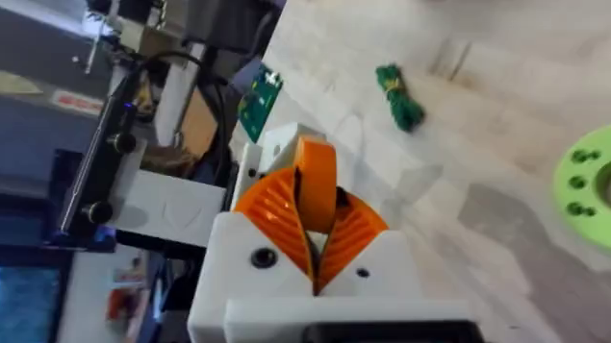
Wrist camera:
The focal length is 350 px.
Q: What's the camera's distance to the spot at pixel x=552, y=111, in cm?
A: 28.7 centimeters
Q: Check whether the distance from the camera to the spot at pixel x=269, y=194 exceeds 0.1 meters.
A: Yep
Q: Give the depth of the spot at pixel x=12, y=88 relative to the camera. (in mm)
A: 2763 millimeters
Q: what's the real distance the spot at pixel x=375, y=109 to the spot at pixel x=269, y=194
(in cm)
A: 33.5 centimeters
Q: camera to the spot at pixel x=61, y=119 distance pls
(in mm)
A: 2845 millimeters
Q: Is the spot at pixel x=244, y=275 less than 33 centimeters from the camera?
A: Yep
